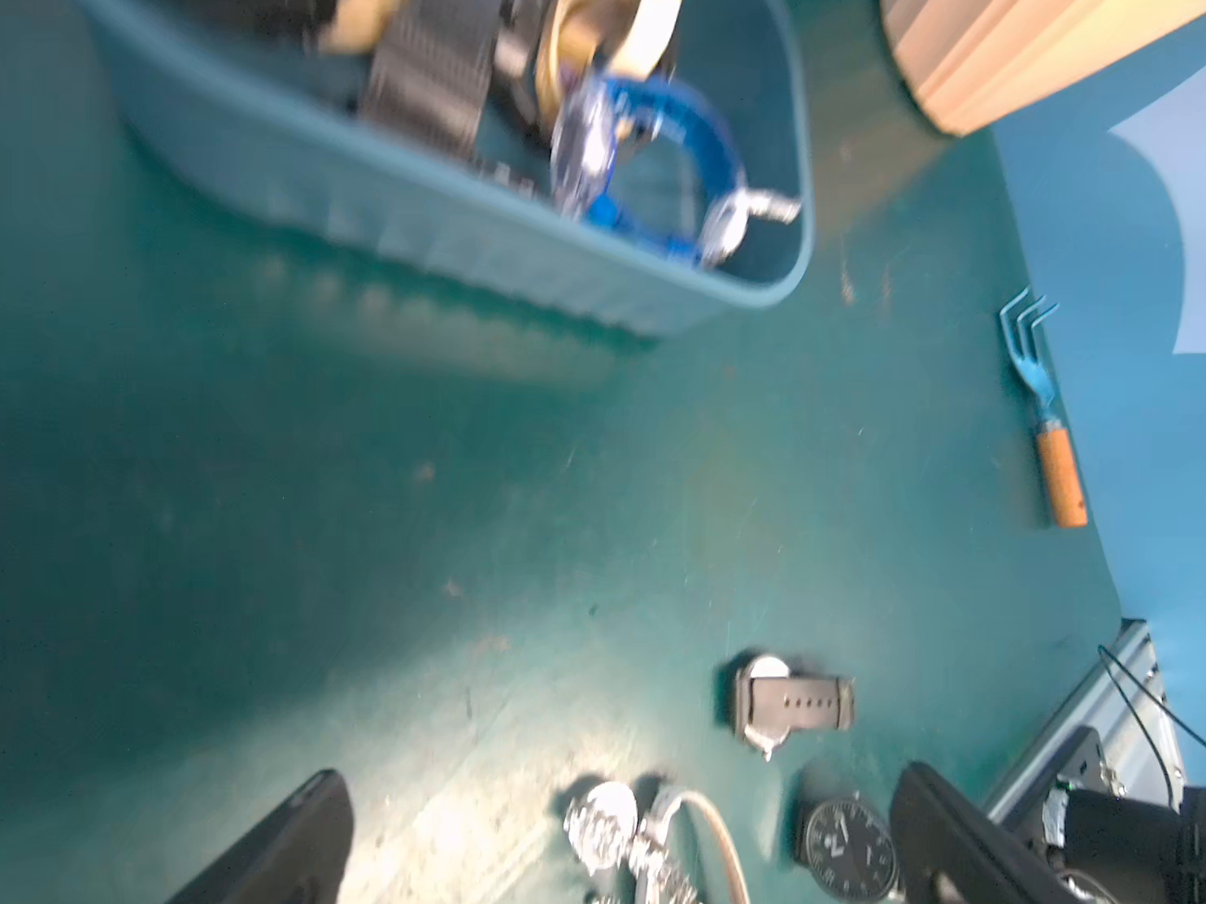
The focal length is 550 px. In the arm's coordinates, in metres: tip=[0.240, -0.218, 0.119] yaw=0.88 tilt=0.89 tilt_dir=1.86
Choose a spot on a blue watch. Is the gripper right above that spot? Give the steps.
Blue watch: pixel (663, 156)
Going straight down, the gripper lands at: (442, 686)
Offset right in the picture ≈ 0.090 m
Offset up in the picture ≈ 0.226 m
Picture right, in the arm's axes = (cos(yaw), sin(yaw)) = (cos(0.88), sin(0.88)) = (0.637, 0.771)
Picture up, in the arm's axes = (-sin(yaw), cos(yaw)) = (-0.771, 0.637)
Move = offset right · picture right + offset up · picture up = 0.090 · (0.637, 0.771) + 0.226 · (-0.771, 0.637) = (-0.117, 0.213) m
New position = tip + move = (0.240, -0.218) + (-0.117, 0.213) = (0.123, -0.005) m
Distance to move = √((-0.117)² + 0.213²) = 0.243 m
Lined up (within 0.02 m)? 0.243 ≥ 0.02, so no
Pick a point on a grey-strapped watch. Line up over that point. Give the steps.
Grey-strapped watch: pixel (790, 703)
Going straight down, the gripper lands at: (442, 686)
Offset right in the picture ≈ 0.151 m
Offset up in the picture ≈ -0.018 m
Picture right, in the arm's axes = (cos(yaw), sin(yaw)) = (cos(0.88), sin(0.88)) = (0.637, 0.771)
Picture up, in the arm's axes = (-sin(yaw), cos(yaw)) = (-0.771, 0.637)
Move = offset right · picture right + offset up · picture up = 0.151 · (0.637, 0.771) + (-0.018) · (-0.771, 0.637) = (0.110, 0.105) m
New position = tip + move = (0.240, -0.218) + (0.110, 0.105) = (0.350, -0.113) m
Distance to move = √(0.110² + 0.105²) = 0.152 m
Lined up to begin with (within 0.02 m)? 0.152 ≥ 0.02, so no
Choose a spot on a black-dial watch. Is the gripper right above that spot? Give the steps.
Black-dial watch: pixel (853, 852)
Going straight down, the gripper lands at: (442, 686)
Offset right in the picture ≈ 0.180 m
Offset up in the picture ≈ -0.078 m
Picture right, in the arm's axes = (cos(yaw), sin(yaw)) = (cos(0.88), sin(0.88)) = (0.637, 0.771)
Picture up, in the arm's axes = (-sin(yaw), cos(yaw)) = (-0.771, 0.637)
Move = offset right · picture right + offset up · picture up = 0.180 · (0.637, 0.771) + (-0.078) · (-0.771, 0.637) = (0.175, 0.089) m
New position = tip + move = (0.240, -0.218) + (0.175, 0.089) = (0.415, -0.129) m
Distance to move = √(0.175² + 0.089²) = 0.196 m
Lined up (within 0.02 m)? 0.196 ≥ 0.02, so no
